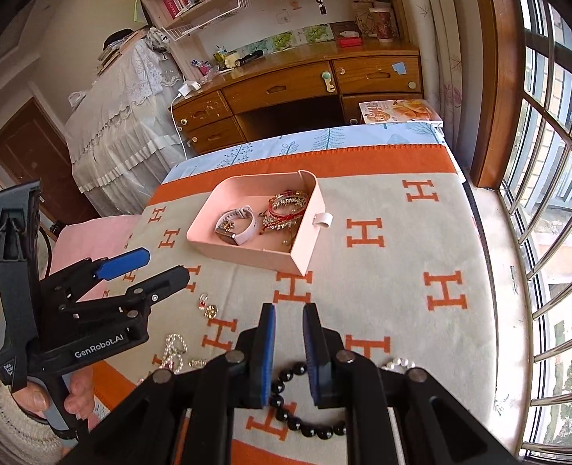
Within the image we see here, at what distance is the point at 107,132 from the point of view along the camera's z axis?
1168 mm

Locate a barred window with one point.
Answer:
(552, 173)

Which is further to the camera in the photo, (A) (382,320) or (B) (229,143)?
(B) (229,143)

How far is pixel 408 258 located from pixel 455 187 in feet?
0.473

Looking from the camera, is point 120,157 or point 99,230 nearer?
point 99,230

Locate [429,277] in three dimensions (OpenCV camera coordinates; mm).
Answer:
(156, 47, 221)

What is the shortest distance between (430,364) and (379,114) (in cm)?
68.4

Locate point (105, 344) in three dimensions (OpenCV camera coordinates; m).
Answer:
(-0.099, 0.059, 0.092)

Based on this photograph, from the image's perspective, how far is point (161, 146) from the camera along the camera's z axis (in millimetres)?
1150

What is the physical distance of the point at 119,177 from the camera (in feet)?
4.511

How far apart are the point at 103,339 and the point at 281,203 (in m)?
0.295

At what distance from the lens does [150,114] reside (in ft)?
3.477

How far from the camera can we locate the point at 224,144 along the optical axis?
1.176 meters

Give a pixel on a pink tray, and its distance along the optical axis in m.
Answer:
(306, 229), 0.272 m

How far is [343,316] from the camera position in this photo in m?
0.232

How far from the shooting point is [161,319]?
0.309m

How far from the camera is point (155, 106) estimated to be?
1.057 metres

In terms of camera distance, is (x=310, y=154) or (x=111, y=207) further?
(x=111, y=207)

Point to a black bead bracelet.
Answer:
(297, 423)

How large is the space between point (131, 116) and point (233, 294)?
53.12 inches
